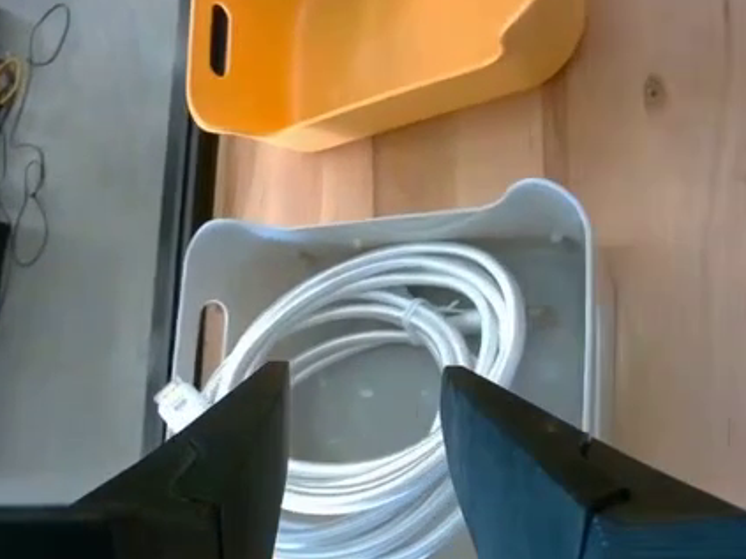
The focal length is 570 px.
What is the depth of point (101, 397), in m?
2.098
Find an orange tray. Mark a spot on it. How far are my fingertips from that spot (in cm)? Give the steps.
Where the fingertips would meet: pixel (366, 391), depth: about 11.0 cm
Orange tray: pixel (341, 52), depth: about 35.9 cm
Forward = object depth - fingertip depth = 35.9 - 11.0 = 24.9 cm
Right of the fingertips: about 0.7 cm
Down from the fingertips: about -17.0 cm
Total distance = sqrt(forward^2 + right^2 + down^2) = sqrt(24.9^2 + 0.7^2 + (-17.0)^2) = 30.2 cm
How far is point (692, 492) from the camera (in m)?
0.061
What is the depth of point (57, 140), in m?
2.660
